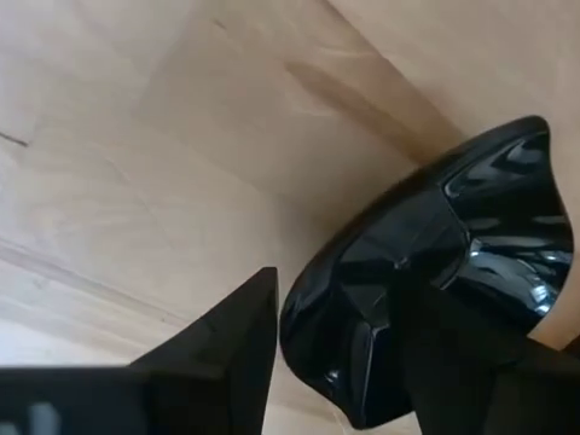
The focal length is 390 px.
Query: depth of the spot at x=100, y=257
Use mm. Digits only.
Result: 102
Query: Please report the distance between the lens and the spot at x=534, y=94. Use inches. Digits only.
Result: 3.9
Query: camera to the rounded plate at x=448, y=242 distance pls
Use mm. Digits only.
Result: 95
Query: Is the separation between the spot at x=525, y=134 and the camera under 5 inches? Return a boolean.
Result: true
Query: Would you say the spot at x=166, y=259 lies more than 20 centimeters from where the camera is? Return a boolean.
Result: false
